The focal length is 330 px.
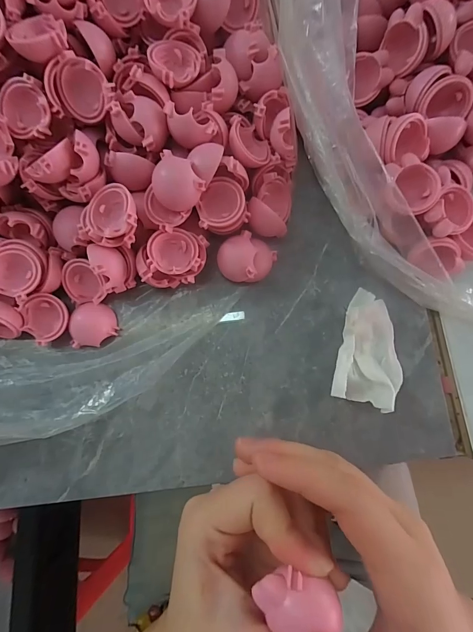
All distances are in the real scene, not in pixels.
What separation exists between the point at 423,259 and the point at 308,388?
0.105 m

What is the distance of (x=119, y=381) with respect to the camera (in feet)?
0.694

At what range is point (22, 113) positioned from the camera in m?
0.192

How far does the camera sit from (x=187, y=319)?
0.218 m

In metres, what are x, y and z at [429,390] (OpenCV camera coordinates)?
(0.123, 0.048, 0.210)

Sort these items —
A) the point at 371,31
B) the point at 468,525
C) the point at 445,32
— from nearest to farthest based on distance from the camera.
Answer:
the point at 445,32, the point at 371,31, the point at 468,525

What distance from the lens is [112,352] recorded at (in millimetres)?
215

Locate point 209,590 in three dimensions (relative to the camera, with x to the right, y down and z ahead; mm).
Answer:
(-12, 118, 142)

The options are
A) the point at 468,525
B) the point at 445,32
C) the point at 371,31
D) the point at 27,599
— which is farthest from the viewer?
the point at 468,525

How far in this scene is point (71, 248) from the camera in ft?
0.662

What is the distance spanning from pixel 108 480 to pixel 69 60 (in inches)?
9.36

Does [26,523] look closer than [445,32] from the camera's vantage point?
No

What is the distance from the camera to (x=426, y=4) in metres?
0.186

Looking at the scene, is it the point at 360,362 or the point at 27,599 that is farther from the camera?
the point at 27,599

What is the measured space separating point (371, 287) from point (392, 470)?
236mm

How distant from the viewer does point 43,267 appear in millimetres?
201

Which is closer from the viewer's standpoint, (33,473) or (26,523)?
(33,473)

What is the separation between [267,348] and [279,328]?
0.050 feet

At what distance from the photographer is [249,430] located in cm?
20.6

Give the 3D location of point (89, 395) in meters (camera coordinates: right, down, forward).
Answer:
(-0.094, 0.051, 0.210)

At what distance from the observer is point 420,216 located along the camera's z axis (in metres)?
0.196

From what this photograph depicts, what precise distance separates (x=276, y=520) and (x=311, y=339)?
0.361 ft

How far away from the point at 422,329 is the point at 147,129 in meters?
0.208
